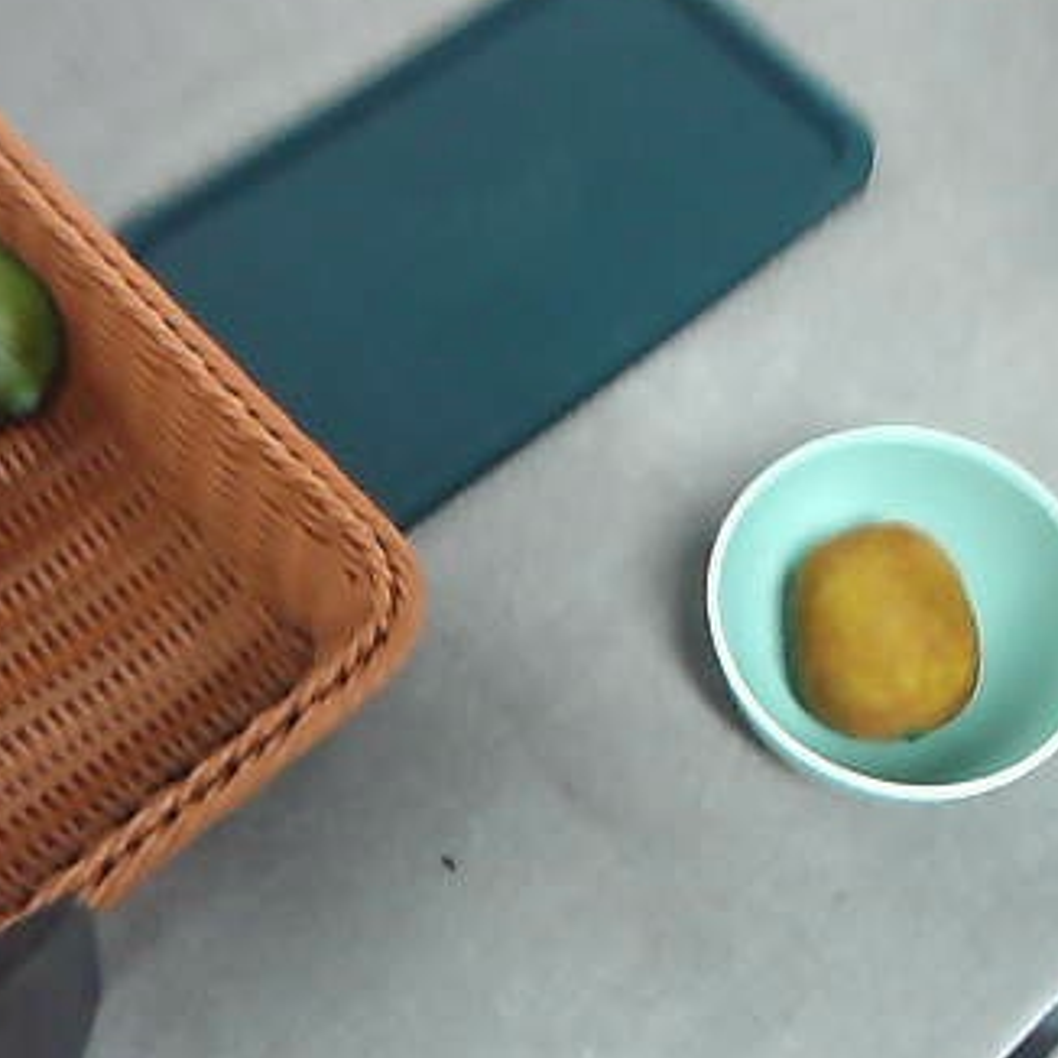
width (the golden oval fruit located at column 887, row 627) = 2 inches
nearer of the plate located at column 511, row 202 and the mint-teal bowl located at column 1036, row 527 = The mint-teal bowl
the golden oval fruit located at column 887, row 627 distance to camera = 18 inches
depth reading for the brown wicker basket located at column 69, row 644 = 18 inches
